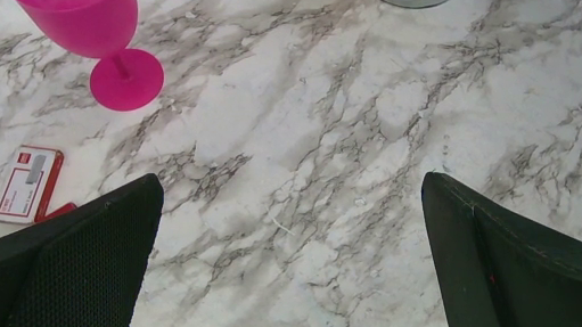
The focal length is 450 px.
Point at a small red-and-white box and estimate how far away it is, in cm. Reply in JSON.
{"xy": [34, 166], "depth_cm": 40.5}
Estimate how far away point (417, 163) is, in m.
0.461
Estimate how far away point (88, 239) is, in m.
0.099
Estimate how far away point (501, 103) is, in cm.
50.1
